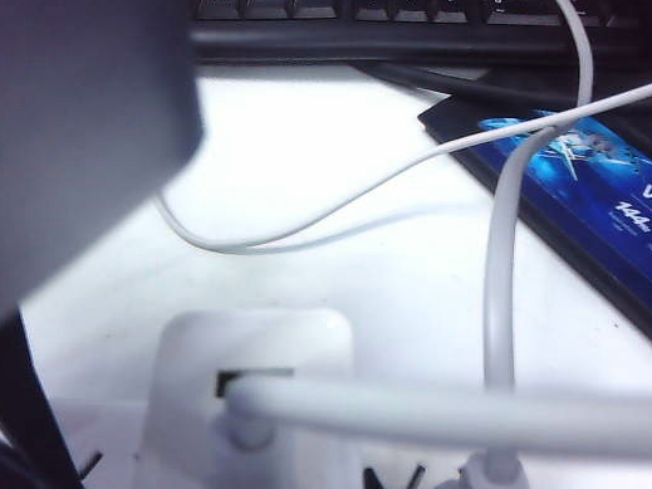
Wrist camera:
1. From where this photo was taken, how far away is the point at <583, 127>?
The depth is 25.7 cm.
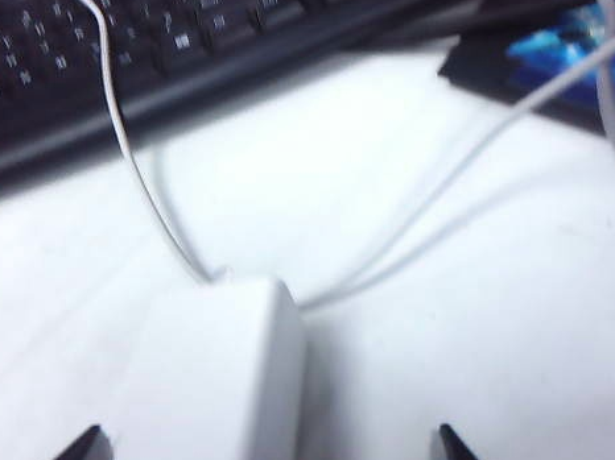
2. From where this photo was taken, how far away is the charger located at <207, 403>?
The depth is 15.4 cm.
